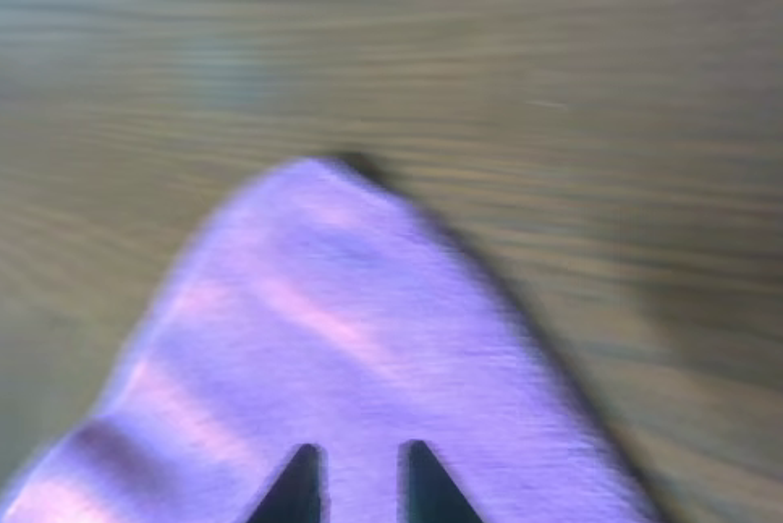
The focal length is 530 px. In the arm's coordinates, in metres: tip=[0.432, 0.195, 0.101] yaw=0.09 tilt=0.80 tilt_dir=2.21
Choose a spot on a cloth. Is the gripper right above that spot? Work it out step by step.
Cloth: at (330, 337)
Going straight down, the gripper lands at: (499, 448)
Error right in the picture ≈ -0.068 m
Error up in the picture ≈ 0.043 m
Picture right, in the arm's axes = (cos(yaw), sin(yaw)) = (cos(0.09), sin(0.09)) = (0.996, 0.090)
Picture up, in the arm's axes = (-sin(yaw), cos(yaw)) = (-0.090, 0.996)
Move = error right × picture right + error up × picture up = -0.068 × (0.996, 0.090) + 0.043 × (-0.090, 0.996) = (-0.072, 0.037) m
Goal = tip + move = (0.432, 0.195) + (-0.072, 0.037) = (0.360, 0.232) m
Distance to move = √((-0.072)² + 0.037²) = 0.081 m
Lined up (within 0.02 m)? 0.081 ≥ 0.02, so no
